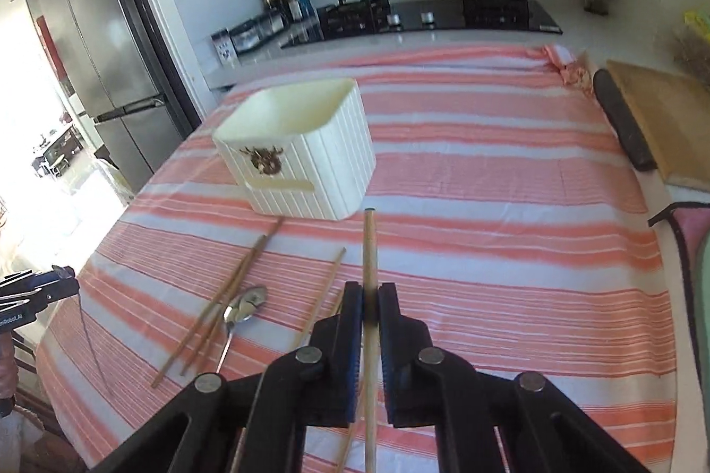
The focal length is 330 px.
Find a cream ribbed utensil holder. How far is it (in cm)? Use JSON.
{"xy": [298, 145], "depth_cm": 31.1}
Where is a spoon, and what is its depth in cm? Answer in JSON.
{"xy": [239, 312], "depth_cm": 30.7}
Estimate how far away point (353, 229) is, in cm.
36.9
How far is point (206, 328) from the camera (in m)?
0.308
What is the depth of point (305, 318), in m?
0.300
